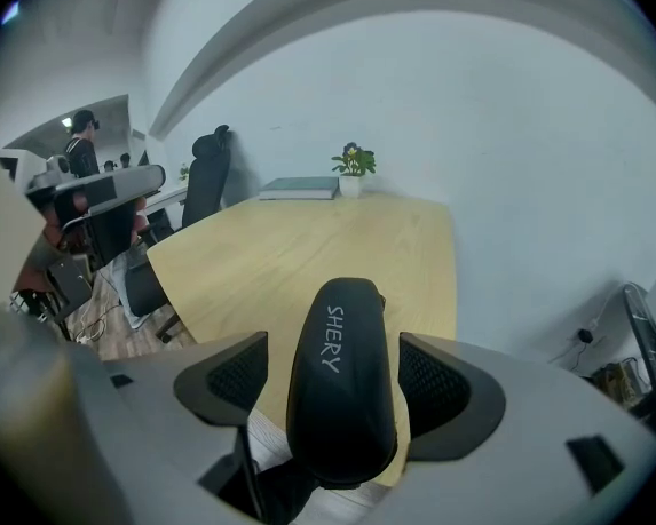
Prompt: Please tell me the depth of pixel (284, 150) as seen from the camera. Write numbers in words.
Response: sixty-five centimetres

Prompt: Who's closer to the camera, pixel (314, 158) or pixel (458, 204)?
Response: pixel (458, 204)

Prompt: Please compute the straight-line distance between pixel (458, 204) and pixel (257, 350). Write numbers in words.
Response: sixty centimetres

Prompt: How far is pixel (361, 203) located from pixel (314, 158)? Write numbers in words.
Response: thirty-two centimetres

